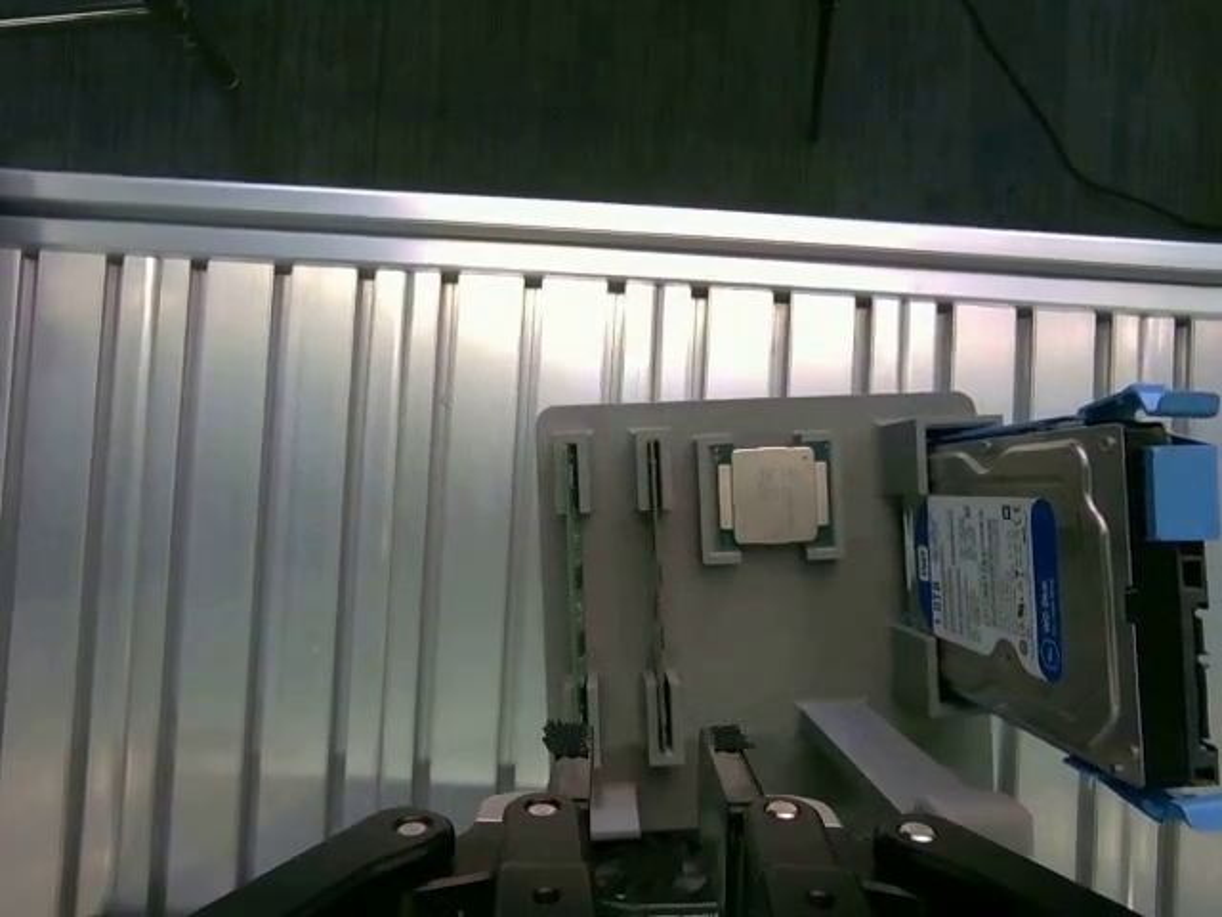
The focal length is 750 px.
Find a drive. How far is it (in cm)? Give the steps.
Pixel: (1014, 593)
Endpoints: (1050, 429), (1069, 754)
Apparent size = sqrt((1069 - 1050)^2 + (754 - 429)^2) = 326 px
Actual size ≈ 10.2 cm
Distance from the camera = focal length * actual size / apparent size = 750 * 10.2 / 326 = 23.5 cm
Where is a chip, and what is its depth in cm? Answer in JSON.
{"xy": [772, 493], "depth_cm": 33.7}
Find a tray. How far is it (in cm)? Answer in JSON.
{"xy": [764, 650], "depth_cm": 34.8}
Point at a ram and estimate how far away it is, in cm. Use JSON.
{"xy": [655, 581], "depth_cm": 34.6}
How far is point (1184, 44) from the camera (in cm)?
125.9
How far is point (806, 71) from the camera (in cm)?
121.5
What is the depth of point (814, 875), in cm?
8.7
